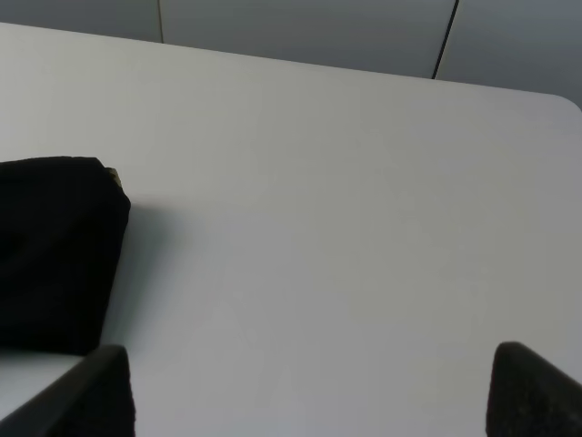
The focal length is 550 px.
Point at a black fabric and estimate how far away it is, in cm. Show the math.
Position in the image: (64, 205)
Opposite edges: (65, 157), (65, 352)
Size in pixels = 352 - 157 = 195 px
Physical size: about 13.8 cm
Distance = focal length * physical size / size in pixels = 550 * 13.8 / 195 = 38.9 cm
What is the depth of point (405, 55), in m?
0.713
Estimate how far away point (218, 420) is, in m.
0.368
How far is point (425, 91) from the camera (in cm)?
64.6
